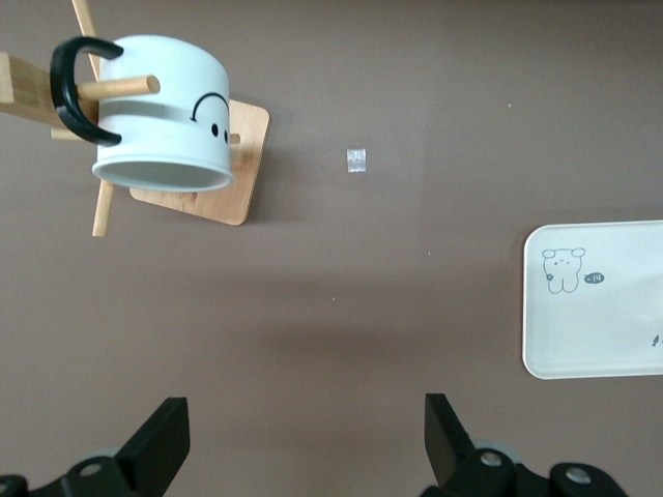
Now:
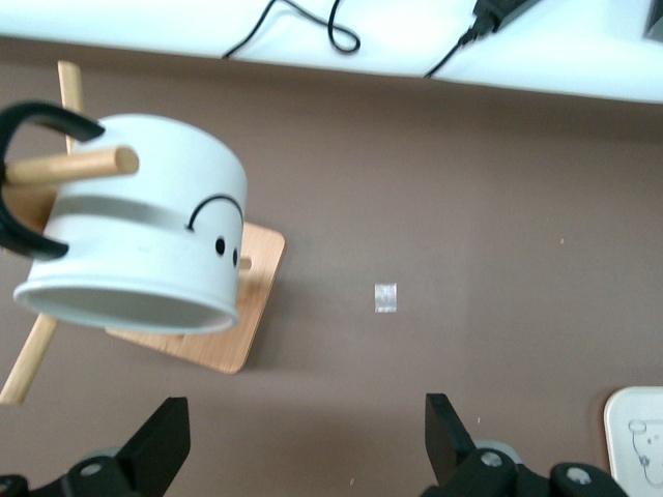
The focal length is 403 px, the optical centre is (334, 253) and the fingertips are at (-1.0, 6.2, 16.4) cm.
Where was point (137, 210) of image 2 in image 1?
[158, 109]
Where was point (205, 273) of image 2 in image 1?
[207, 149]
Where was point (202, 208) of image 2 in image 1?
[199, 104]
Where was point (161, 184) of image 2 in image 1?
[170, 89]
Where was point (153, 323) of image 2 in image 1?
[176, 185]
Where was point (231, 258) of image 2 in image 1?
[223, 137]
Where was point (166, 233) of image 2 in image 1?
[179, 124]
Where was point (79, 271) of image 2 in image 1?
[130, 152]
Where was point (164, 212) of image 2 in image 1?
[175, 110]
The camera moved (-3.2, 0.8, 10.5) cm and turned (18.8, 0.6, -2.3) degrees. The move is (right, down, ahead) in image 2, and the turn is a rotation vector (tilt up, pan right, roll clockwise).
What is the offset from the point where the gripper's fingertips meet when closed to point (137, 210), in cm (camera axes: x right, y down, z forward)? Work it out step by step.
In image 1: (158, 109)
Lens distortion: small, but there's too little parallax to triangulate reliably
Depth by eye ≈ 16.1 cm
Right of the camera = (x − centre x) × depth ÷ focal length = (137 − 334) × 16.1 ÷ 403 = -7.9 cm
Down from the camera = (y − centre y) × depth ÷ focal length = (210 − 253) × 16.1 ÷ 403 = -1.7 cm
Offset = (right, down, depth) − fingertips = (-7.9, -1.7, 16.1) − (-1.0, 6.2, 16.4) = (-6.9, -7.9, -0.3) cm
Between the fingers? no
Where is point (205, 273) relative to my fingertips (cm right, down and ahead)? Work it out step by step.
In image 1: (207, 149)
Lens distortion: small
With the camera's turn undone = (207, 149) rotated by (-18.8, -0.6, 2.3) degrees = (208, 278)
Disparity in y = 278 − 273 = 5 px, too small to triangulate
Depth by eye ≈ 17.5 cm
Right of the camera = (x − centre x) × depth ÷ focal length = (205 − 334) × 17.5 ÷ 403 = -5.6 cm
Down from the camera = (y − centre y) × depth ÷ focal length = (273 − 253) × 17.5 ÷ 403 = 0.9 cm
Offset = (right, down, depth) − fingertips = (-5.6, 0.9, 17.5) − (-1.0, 6.2, 16.4) = (-4.6, -5.3, 1.1) cm
Between the fingers? no
